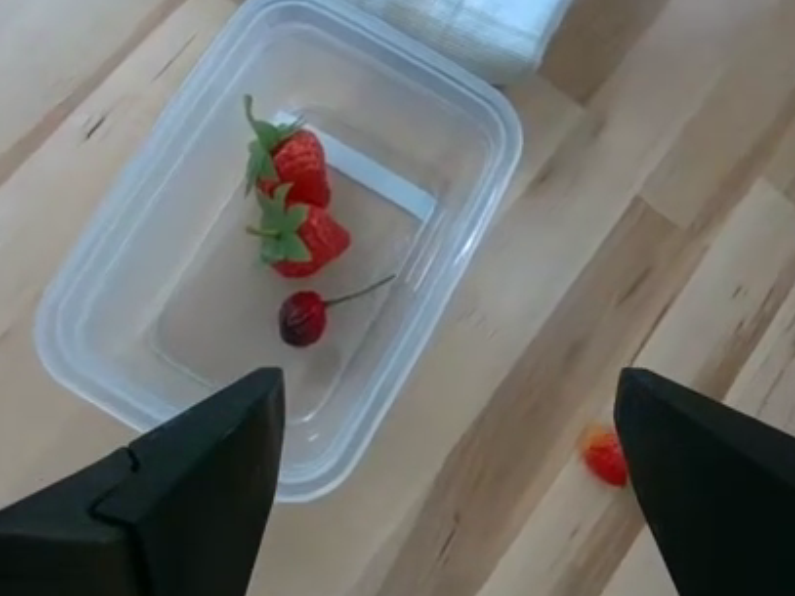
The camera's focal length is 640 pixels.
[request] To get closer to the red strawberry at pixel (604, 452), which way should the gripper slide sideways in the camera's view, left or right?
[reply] Right
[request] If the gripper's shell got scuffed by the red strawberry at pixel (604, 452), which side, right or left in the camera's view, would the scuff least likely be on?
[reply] Left
